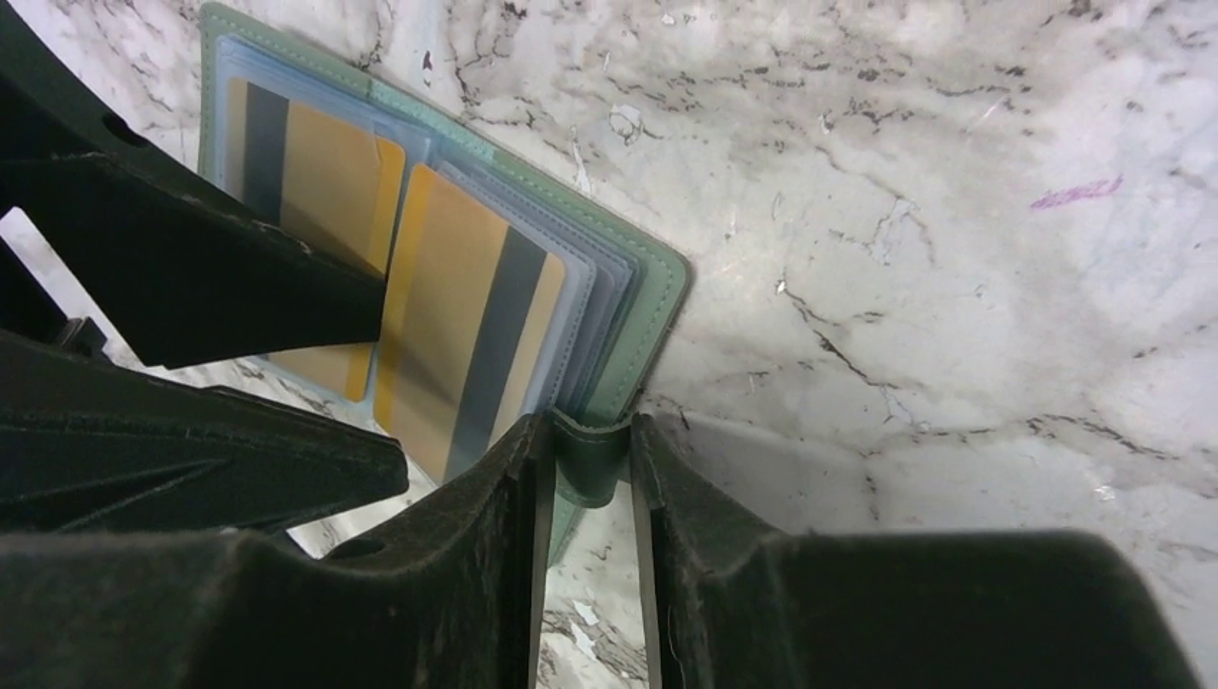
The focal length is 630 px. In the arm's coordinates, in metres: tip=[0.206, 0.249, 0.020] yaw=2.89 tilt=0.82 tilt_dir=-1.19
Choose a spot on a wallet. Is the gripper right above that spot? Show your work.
Wallet: at (535, 290)
Going straight down, the gripper lands at: (590, 427)
Gap right in the picture: about -0.011 m
Gap up in the picture: about 0.032 m
Picture right, in the arm's axes = (cos(yaw), sin(yaw)) = (cos(2.89), sin(2.89)) = (-0.969, 0.249)
Picture up, in the arm's axes = (-sin(yaw), cos(yaw)) = (-0.249, -0.969)
Move = gap right * picture right + gap up * picture up = -0.011 * (-0.969, 0.249) + 0.032 * (-0.249, -0.969) = (0.003, -0.034) m
Goal = tip + move = (0.206, 0.249) + (0.003, -0.034) = (0.209, 0.215) m
Distance to move = sqrt(0.003^2 + (-0.034)^2) = 0.034 m
Lined up (within 0.02 m)? 0.034 >= 0.02, so no
